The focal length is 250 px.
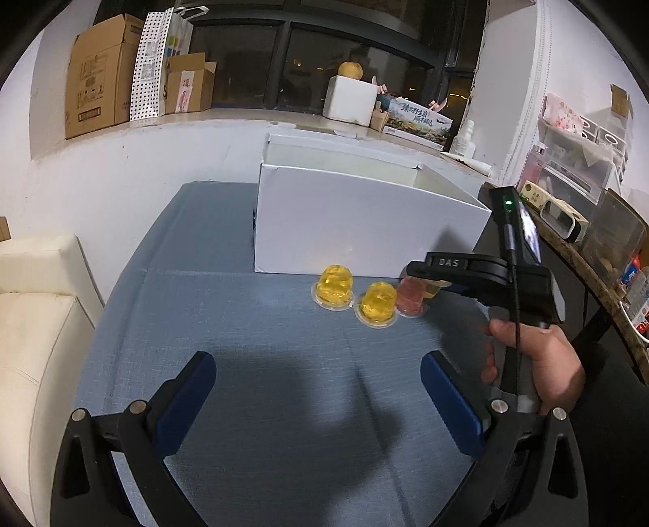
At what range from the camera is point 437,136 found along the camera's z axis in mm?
808

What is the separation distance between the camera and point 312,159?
380 millimetres

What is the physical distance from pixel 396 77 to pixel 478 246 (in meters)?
0.848

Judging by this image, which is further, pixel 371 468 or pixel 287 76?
pixel 287 76

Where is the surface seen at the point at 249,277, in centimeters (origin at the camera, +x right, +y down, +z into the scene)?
(-7.6, -0.4, 26.2)

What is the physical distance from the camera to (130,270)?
231mm

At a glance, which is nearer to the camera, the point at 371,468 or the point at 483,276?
the point at 371,468

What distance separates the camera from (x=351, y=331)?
23.4cm

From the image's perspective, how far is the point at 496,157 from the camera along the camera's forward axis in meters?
0.634

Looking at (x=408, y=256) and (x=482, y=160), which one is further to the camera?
(x=482, y=160)

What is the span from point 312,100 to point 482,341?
1070 millimetres

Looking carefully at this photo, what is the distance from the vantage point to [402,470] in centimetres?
13.7

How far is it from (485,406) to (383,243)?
0.219 m

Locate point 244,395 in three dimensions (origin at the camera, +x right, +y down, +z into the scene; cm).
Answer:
(-5.6, 8.5, 16.5)

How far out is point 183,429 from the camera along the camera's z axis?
2.74 inches

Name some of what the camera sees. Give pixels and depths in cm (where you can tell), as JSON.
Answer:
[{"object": "red jelly cup", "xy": [411, 298], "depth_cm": 26.1}, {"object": "wooden shelf", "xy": [588, 264]}, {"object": "cream sofa", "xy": [37, 324]}, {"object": "open white box", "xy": [365, 219], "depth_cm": 24.1}, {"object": "blue tablecloth", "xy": [243, 324], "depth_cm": 21.4}, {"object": "white foam box", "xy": [351, 99], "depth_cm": 72.9}]

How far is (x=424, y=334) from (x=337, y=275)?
0.113 m

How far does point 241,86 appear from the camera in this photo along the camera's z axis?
0.752 m
